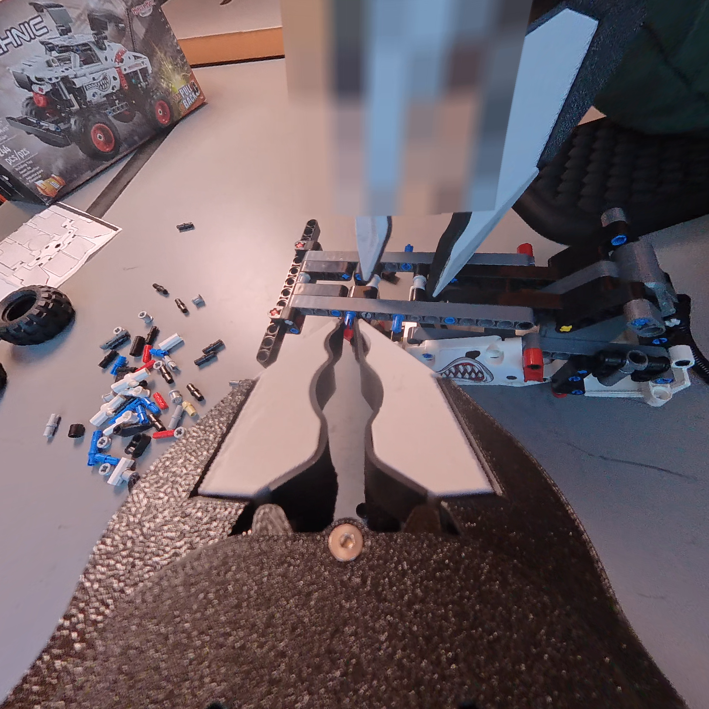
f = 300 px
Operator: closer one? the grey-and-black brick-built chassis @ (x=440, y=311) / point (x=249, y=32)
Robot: The grey-and-black brick-built chassis @ (x=440, y=311)
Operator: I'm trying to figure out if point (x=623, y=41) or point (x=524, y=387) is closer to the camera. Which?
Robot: Point (x=623, y=41)
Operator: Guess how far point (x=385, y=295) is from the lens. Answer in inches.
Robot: 9.3 inches
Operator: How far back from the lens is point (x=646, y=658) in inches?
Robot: 1.7 inches
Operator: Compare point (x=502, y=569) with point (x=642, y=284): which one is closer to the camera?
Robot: Point (x=502, y=569)
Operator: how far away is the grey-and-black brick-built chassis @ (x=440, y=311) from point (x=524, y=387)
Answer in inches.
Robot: 3.6 inches
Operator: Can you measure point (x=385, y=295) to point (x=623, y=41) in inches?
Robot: 6.4 inches
